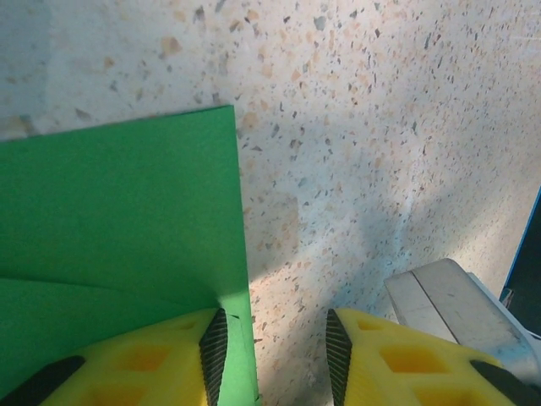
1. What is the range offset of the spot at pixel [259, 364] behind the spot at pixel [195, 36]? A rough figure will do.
5 cm
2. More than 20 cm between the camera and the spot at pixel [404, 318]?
no
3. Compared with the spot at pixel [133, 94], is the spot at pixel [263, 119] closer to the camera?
no
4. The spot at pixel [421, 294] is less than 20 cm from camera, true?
yes
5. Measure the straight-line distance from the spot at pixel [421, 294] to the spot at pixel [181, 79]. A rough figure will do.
9 cm
